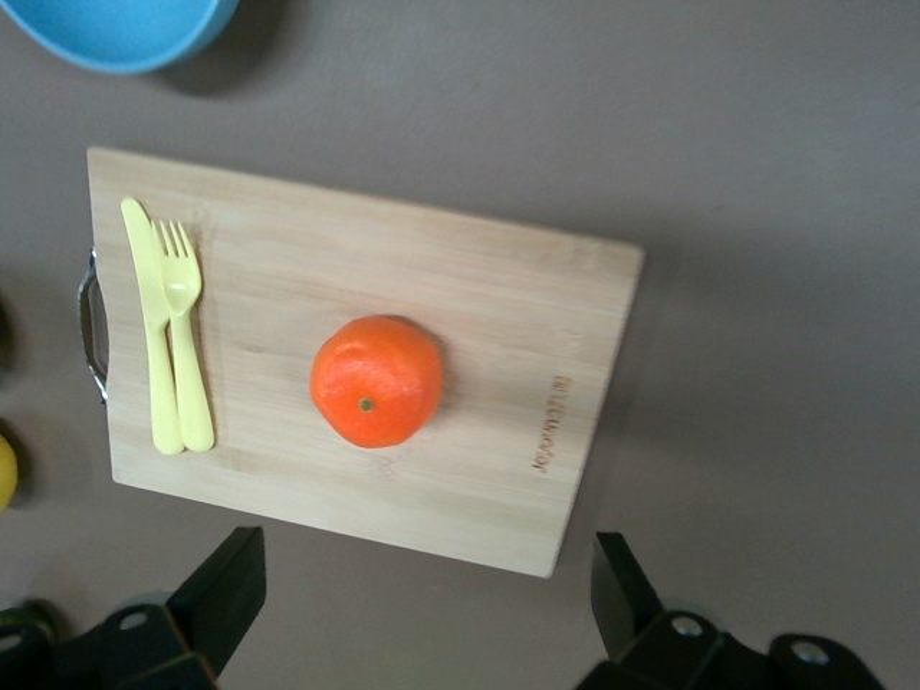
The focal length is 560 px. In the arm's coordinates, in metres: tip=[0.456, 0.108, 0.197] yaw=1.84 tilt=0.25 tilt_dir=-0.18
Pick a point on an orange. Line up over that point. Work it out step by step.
Orange: at (378, 373)
Where the gripper would land: (482, 354)
Offset right in the image ≈ -0.052 m
Offset up in the image ≈ 0.006 m, after correcting for the viewing angle (in raw pixels, the point is below the landing spot)
Image right, in the arm's axes = (cos(yaw), sin(yaw)) = (cos(1.84), sin(1.84)) = (-0.266, 0.964)
Image up, in the arm's axes = (-sin(yaw), cos(yaw)) = (-0.964, -0.266)
Move = offset right * image right + offset up * image up = -0.052 * (-0.266, 0.964) + 0.006 * (-0.964, -0.266) = (0.008, -0.052) m
Goal = tip + move = (0.456, 0.108) + (0.008, -0.052) = (0.464, 0.056) m
Distance to move = sqrt(0.008^2 + (-0.052)^2) = 0.053 m
Lined up before the move (within 0.02 m)? 0.053 >= 0.02, so no
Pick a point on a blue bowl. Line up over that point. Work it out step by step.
Blue bowl: at (117, 36)
Where the gripper would land: (482, 354)
Offset right in the image ≈ -0.188 m
Offset up in the image ≈ 0.180 m
Image right, in the arm's axes = (cos(yaw), sin(yaw)) = (cos(1.84), sin(1.84)) = (-0.266, 0.964)
Image up, in the arm's axes = (-sin(yaw), cos(yaw)) = (-0.964, -0.266)
Move = offset right * image right + offset up * image up = -0.188 * (-0.266, 0.964) + 0.180 * (-0.964, -0.266) = (-0.124, -0.229) m
Goal = tip + move = (0.456, 0.108) + (-0.124, -0.229) = (0.332, -0.121) m
Distance to move = sqrt((-0.124)^2 + (-0.229)^2) = 0.260 m
Lined up before the move (within 0.02 m)? 0.260 >= 0.02, so no
